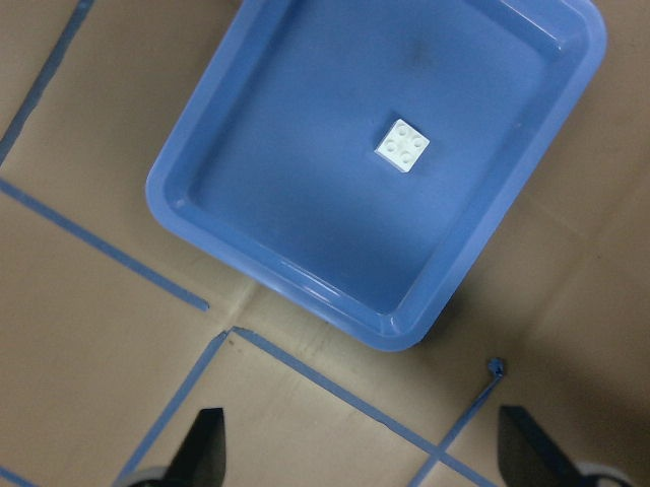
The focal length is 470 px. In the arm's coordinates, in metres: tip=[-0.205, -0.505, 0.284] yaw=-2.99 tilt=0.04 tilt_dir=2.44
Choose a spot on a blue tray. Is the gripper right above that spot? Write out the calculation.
Blue tray: pixel (269, 177)
Spot straight below the gripper: (332, 265)
Gap right in the picture ≈ -0.057 m
Gap up in the picture ≈ 0.084 m
Picture right, in the arm's axes = (cos(yaw), sin(yaw)) = (cos(-2.99), sin(-2.99)) = (-0.989, -0.151)
Picture up, in the arm's axes = (-sin(yaw), cos(yaw)) = (0.151, -0.989)
Move = gap right × picture right + gap up × picture up = -0.057 × (-0.989, -0.151) + 0.084 × (0.151, -0.989) = (0.069, -0.074) m
Goal = tip + move = (-0.205, -0.505) + (0.069, -0.074) = (-0.136, -0.579) m
Length of the move = √(0.069² + (-0.074)²) = 0.101 m
Lined up (within 0.02 m)? 0.101 ≥ 0.02, so no
